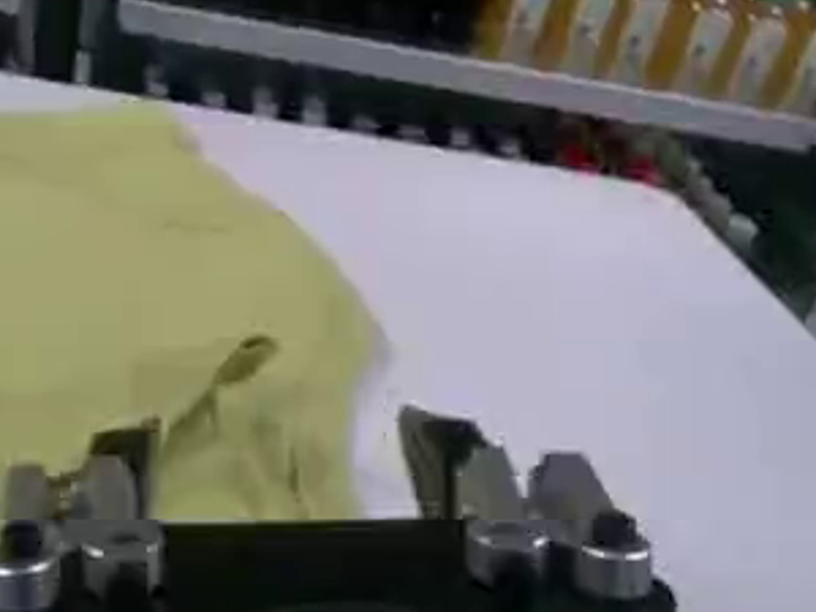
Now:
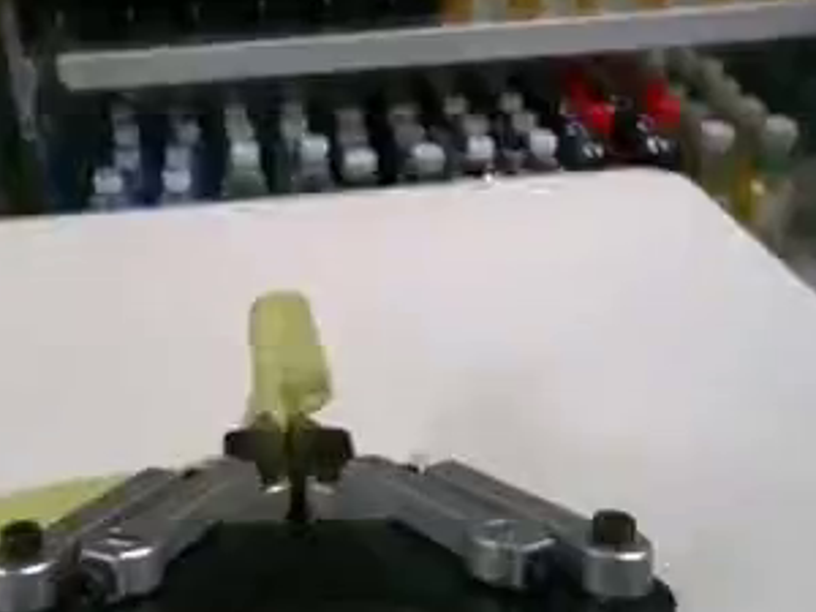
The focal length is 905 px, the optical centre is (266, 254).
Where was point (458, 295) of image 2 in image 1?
[477, 228]
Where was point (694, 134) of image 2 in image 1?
hidden
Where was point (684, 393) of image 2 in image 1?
[650, 329]
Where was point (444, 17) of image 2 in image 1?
[474, 50]
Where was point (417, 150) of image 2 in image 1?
hidden
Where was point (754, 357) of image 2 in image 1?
[708, 321]
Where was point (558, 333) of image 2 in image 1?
[556, 270]
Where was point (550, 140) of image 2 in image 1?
hidden
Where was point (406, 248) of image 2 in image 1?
[437, 188]
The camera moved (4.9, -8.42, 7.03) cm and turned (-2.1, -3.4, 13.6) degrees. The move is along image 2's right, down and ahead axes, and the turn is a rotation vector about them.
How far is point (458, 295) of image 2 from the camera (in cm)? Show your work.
In image 1: (477, 228)
Lens distortion: small
Corrected for the turn = (477, 228) rotated by (2.1, 3.4, -13.6) degrees = (518, 138)
Parallax in y = 138 - 295 = -157 px
Pixels from centre = 138 - 254 = -116 px
Depth = (focal length × move down - pixels from centre × move ahead) / parallax = (905 × (-8.42) - (-116) × 7.03) / (-157) = (-7620.1 - (-815.48)) / (-157) = -6804.62 / (-157) = 43.3 cm
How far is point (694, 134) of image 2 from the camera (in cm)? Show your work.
In image 1: hidden, so can't triangulate
Depth ≈ 106.6 cm
